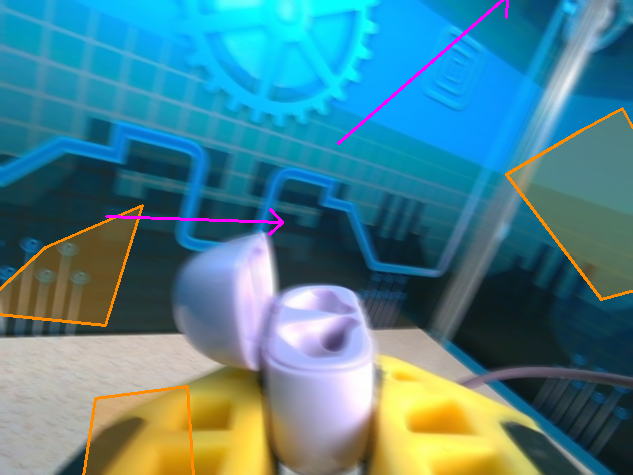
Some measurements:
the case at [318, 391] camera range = 6.8 centimeters
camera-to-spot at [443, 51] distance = 65.1 centimeters
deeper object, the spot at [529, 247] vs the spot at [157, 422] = the spot at [529, 247]
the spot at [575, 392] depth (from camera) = 71.6 centimeters
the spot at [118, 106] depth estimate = 44.8 centimeters
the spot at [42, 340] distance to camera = 48.8 centimeters
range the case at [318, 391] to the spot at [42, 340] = 55.9 centimeters
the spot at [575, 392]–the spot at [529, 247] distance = 29.0 centimeters
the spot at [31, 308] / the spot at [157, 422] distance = 54.0 centimeters
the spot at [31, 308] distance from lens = 48.6 centimeters
